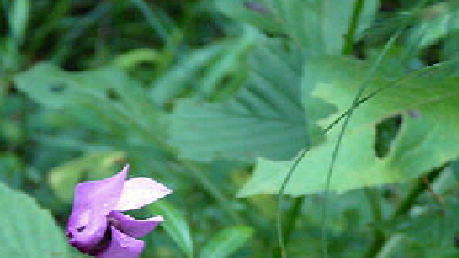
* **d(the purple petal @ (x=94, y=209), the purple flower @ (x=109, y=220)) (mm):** 6
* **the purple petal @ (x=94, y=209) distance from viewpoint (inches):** 16
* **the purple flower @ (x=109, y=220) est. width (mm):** 29
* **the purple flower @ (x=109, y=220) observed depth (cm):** 41
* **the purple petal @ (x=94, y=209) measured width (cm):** 1
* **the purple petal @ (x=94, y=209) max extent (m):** 0.03
